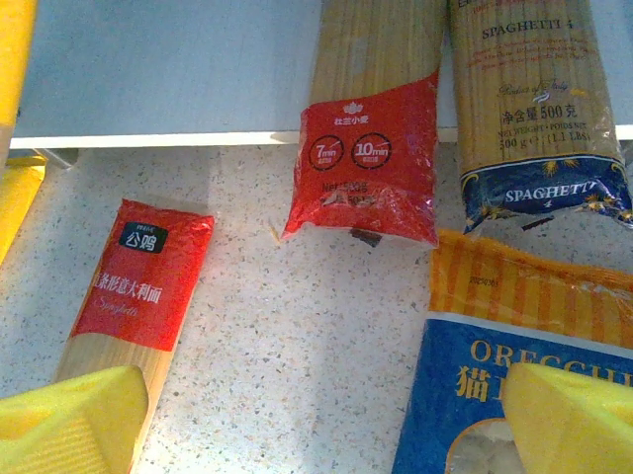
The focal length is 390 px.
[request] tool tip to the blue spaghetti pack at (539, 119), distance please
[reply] 6.9 inches
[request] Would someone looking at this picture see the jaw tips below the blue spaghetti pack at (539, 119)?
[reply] yes
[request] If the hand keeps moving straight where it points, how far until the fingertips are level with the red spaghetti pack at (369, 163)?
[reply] 5.1 inches
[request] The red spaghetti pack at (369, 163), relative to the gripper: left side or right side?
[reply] right
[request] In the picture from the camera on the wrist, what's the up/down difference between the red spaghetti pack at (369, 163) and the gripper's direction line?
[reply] up: 0.8 inches
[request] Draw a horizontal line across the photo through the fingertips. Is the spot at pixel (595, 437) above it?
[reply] no
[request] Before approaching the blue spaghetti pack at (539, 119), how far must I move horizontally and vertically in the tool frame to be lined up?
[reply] right: 4.3 inches, up: 1.6 inches
